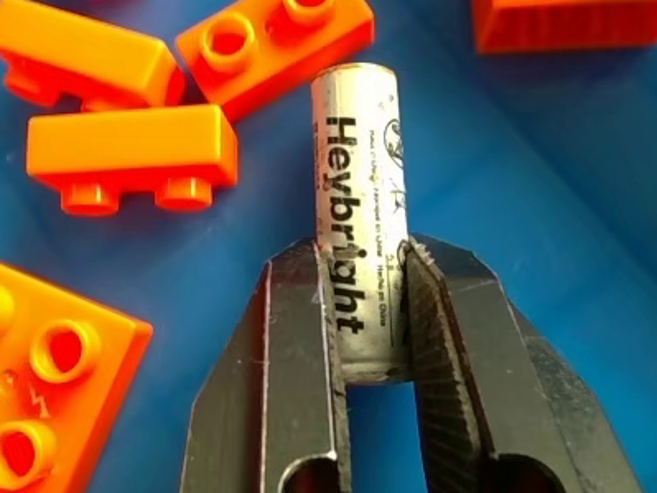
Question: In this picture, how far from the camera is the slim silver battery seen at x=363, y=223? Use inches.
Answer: Looks like 3.6 in.

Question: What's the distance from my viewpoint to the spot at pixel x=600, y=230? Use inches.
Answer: 4.2 in or so.

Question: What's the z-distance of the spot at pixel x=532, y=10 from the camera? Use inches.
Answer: It's roughly 3.9 in from the lens.

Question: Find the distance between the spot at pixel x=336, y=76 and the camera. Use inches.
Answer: The depth is 3.7 in.

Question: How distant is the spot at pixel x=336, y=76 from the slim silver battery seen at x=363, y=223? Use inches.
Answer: Close to 0.9 in.

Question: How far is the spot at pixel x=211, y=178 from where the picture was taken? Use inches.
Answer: Somewhere near 4.1 in.

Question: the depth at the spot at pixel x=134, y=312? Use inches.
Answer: The camera is 4.1 in from the spot at pixel x=134, y=312.

